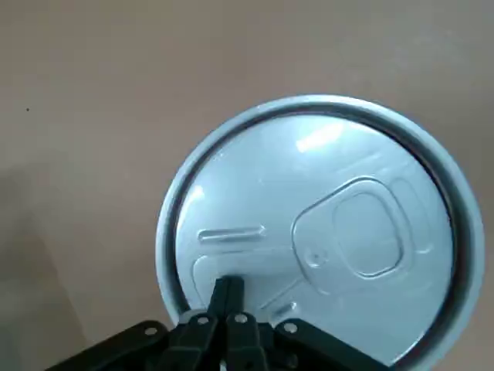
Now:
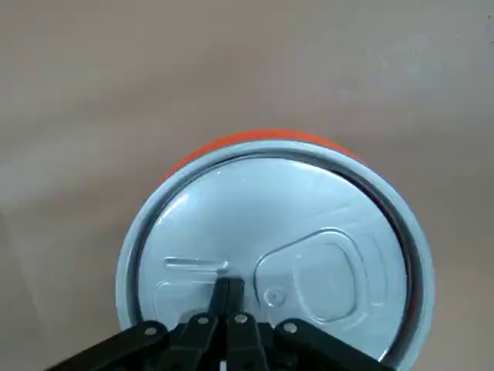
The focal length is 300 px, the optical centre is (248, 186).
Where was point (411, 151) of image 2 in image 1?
[433, 120]
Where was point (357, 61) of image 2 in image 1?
[364, 38]
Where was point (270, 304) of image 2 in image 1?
[313, 265]
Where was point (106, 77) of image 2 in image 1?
[124, 92]
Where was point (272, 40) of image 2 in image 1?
[277, 32]
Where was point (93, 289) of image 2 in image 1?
[132, 298]
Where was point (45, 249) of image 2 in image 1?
[83, 264]
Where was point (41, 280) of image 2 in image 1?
[82, 295]
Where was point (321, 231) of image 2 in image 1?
[353, 182]
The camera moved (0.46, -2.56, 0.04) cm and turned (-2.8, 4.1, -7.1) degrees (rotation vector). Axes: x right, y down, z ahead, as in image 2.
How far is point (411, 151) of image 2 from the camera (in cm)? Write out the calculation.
Same point in image 1: (433, 120)
Lens distortion: small
Corrected for the turn = (433, 120) rotated by (2.8, -4.1, 7.1) degrees = (414, 129)
Parallax in y = 129 - 151 = -22 px
Pixels from centre = 129 - 186 = -57 px
Depth = (focal length × move down - pixels from centre × move ahead) / parallax = (300 × (-2.56) - (-57) × 0.04) / (-22) = (-768 - (-2.28)) / (-22) = -765.72 / (-22) = 34.8 cm
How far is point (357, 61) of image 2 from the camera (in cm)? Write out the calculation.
Same point in image 1: (364, 38)
Lens distortion: small
Corrected for the turn = (364, 38) rotated by (2.8, -4.1, 7.1) degrees = (361, 38)
Parallax in y = 38 - 61 = -23 px
Pixels from centre = 38 - 186 = -148 px
Depth = (focal length × move down - pixels from centre × move ahead) / parallax = (300 × (-2.56) - (-148) × 0.04) / (-23) = (-768 - (-5.92)) / (-23) = -762.08 / (-23) = 33.1 cm
